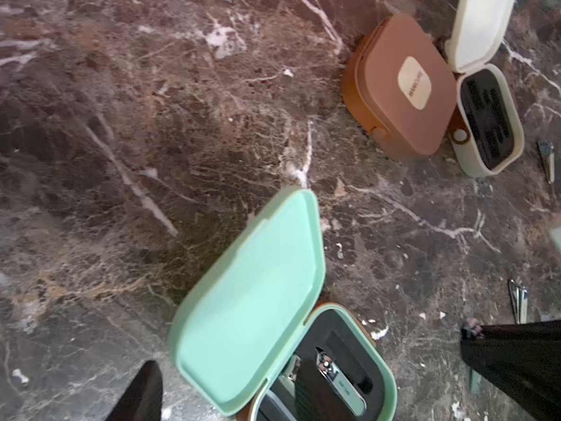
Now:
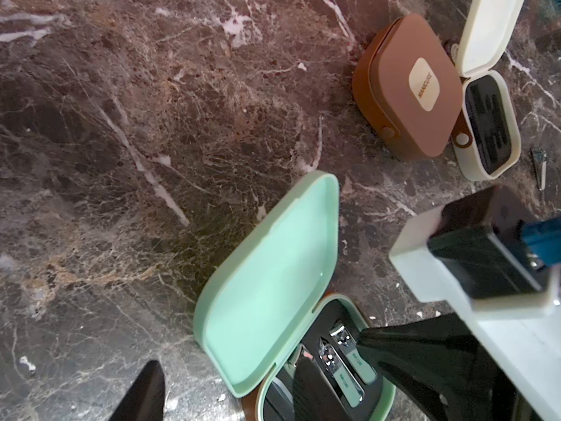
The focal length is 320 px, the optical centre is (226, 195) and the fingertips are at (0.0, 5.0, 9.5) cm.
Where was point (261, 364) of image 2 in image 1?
[252, 373]
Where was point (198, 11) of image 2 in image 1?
[180, 26]
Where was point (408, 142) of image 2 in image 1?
[401, 143]
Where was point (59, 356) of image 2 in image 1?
[51, 368]
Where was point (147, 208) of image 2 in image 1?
[135, 220]
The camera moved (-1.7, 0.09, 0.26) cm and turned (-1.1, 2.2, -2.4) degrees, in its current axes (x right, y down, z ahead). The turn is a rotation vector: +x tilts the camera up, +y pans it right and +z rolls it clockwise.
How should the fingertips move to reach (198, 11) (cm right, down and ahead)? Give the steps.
In image 1: (180, 26)
Lens distortion: small
Without the rotation = (180, 26) rotated by (1.1, -2.2, 2.4) degrees = (174, 15)
Disparity in x = 174 - 198 = -24 px
Pixels from centre = 174 - 226 = -52 px
Depth = (focal length × move right - pixels from centre × move ahead) / disparity = (320 × (-1.7) - (-52) × 0.26) / (-24) = (-544 - (-13.52)) / (-24) = -530.48 / (-24) = 22.1 cm
Right of the camera ≈ -1.9 cm
Down from the camera ≈ -11.9 cm
From the fingertips = (right, down, depth) - fingertips = (-1.9, -11.9, 22.1) - (0.0, 5.0, 9.5) = (-1.9, -16.9, 12.6) cm
Would the fingertips close on that exact spot? no
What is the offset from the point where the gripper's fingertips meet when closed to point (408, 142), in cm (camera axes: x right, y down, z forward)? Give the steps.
In image 1: (401, 143)
Lens distortion: small
Without the rotation = (401, 143) rotated by (1.1, -2.2, 2.4) degrees = (388, 145)
Disparity in x = 388 - 408 = -20 px
Pixels from centre = 388 - 226 = 162 px
Depth = (focal length × move right - pixels from centre × move ahead) / disparity = (320 × (-1.7) - 162 × 0.26) / (-20) = (-544 - 42.12) / (-20) = -586.12 / (-20) = 29.3 cm
Right of the camera ≈ 16.8 cm
Down from the camera ≈ -4.5 cm
From the fingertips = (right, down, depth) - fingertips = (16.8, -4.5, 29.3) - (0.0, 5.0, 9.5) = (16.8, -9.5, 19.8) cm
Would the fingertips close on that exact spot? no
